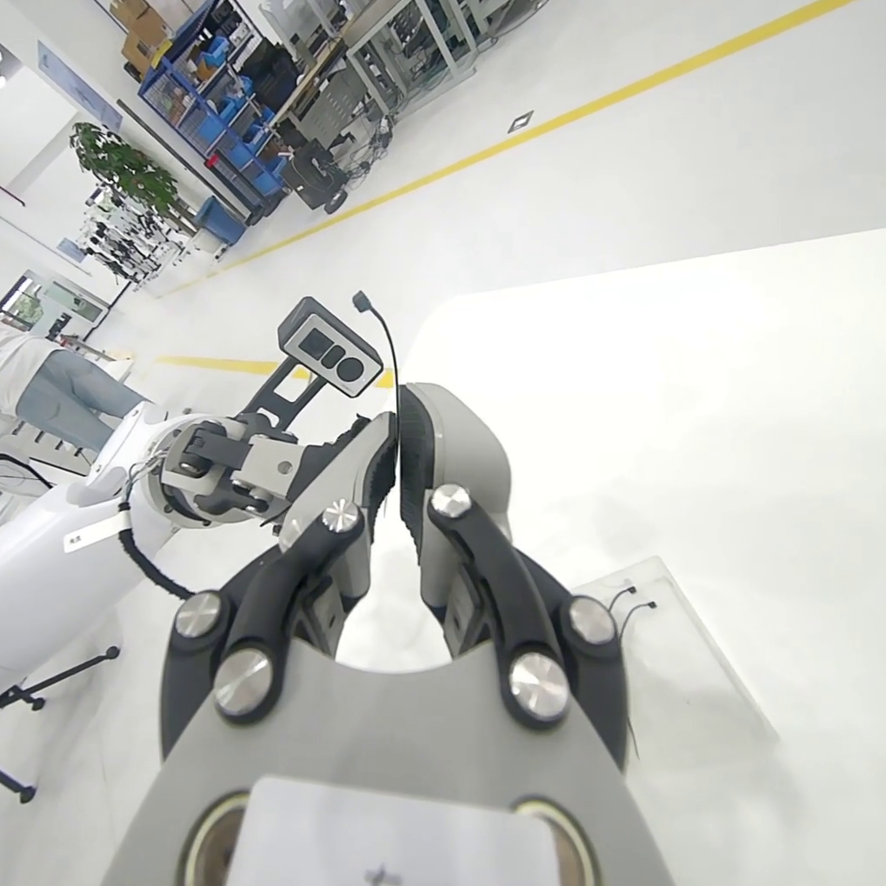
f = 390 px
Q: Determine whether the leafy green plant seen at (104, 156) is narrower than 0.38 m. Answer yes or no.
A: No.
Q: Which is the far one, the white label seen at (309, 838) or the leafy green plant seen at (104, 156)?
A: The leafy green plant.
